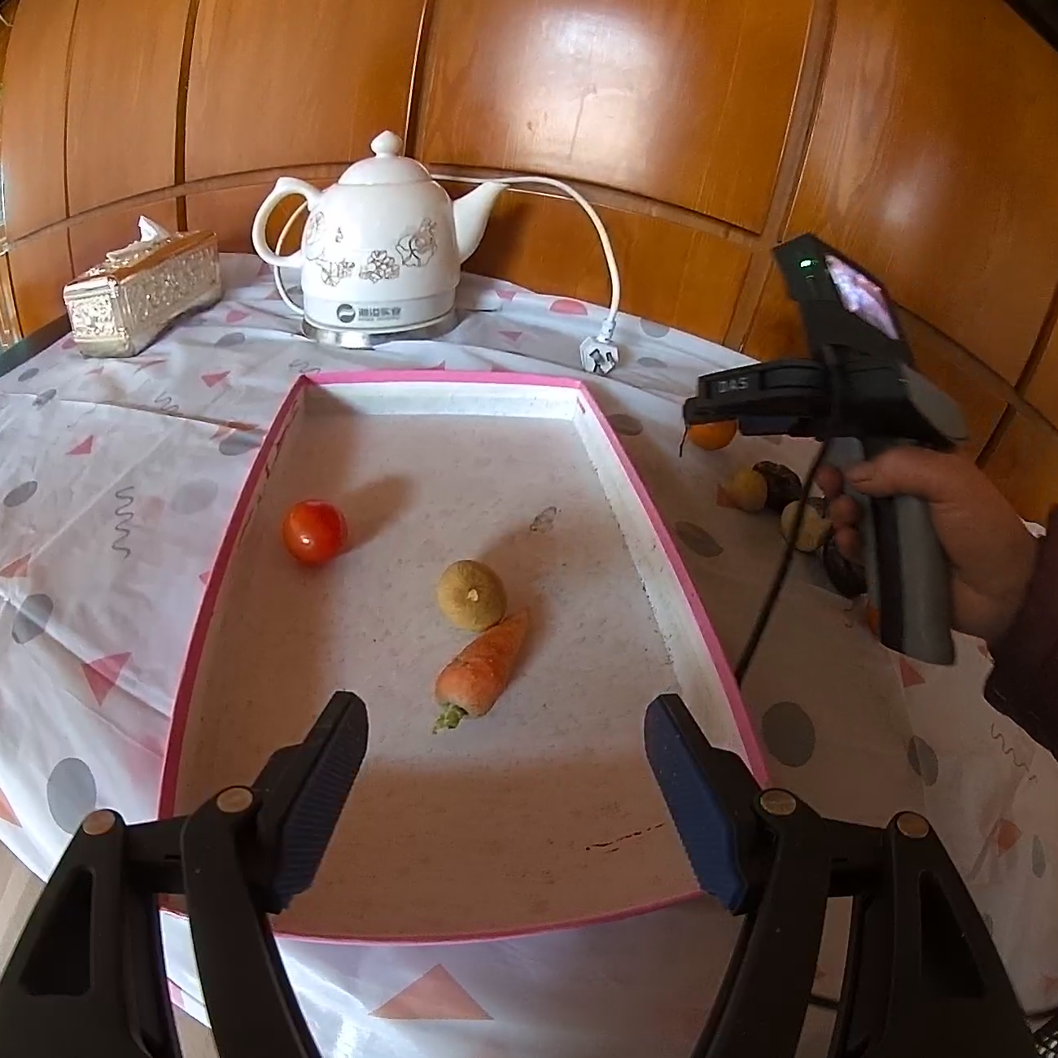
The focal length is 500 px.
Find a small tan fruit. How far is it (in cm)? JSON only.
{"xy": [473, 595], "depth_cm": 18.5}
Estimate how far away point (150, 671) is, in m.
0.165
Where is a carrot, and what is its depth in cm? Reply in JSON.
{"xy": [483, 670], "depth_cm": 16.6}
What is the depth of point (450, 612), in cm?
18.9
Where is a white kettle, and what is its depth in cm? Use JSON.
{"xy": [379, 245], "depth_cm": 33.3}
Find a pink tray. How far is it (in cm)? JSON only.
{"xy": [672, 562], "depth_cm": 20.8}
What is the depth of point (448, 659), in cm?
18.9
